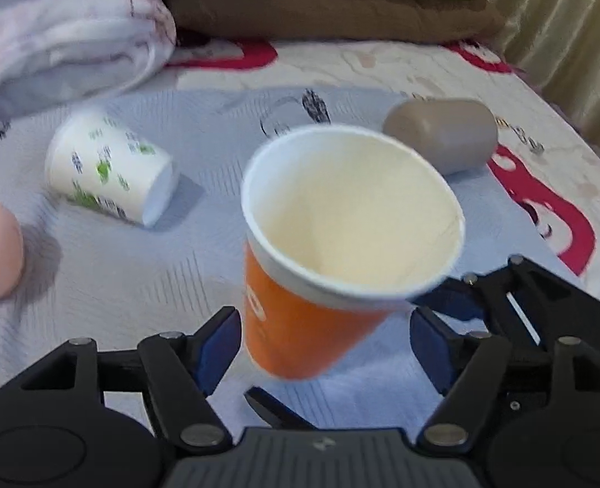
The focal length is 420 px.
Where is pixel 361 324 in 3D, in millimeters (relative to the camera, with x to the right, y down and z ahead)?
(23, 31, 155)

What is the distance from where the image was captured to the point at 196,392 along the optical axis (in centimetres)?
7.7

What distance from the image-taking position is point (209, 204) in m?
0.308

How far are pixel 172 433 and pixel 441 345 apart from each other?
77mm

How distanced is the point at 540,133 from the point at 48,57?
702 millimetres

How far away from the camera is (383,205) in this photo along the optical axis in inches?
7.08

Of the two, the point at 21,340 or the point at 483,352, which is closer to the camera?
the point at 483,352

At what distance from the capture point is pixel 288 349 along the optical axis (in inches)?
7.51

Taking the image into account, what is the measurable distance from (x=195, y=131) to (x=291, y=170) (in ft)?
0.716

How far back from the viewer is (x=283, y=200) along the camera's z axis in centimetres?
16.7

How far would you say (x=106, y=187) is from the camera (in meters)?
0.246

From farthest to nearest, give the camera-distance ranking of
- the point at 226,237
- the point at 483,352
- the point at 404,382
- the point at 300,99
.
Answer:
the point at 300,99 > the point at 226,237 > the point at 404,382 > the point at 483,352

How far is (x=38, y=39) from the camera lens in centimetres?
28.4

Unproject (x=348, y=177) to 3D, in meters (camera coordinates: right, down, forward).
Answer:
(0.021, -0.029, 0.180)

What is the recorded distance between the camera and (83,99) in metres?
0.341

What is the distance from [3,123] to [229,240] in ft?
0.809

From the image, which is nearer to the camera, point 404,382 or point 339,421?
point 339,421

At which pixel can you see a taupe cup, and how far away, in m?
[444, 134], 0.342 m
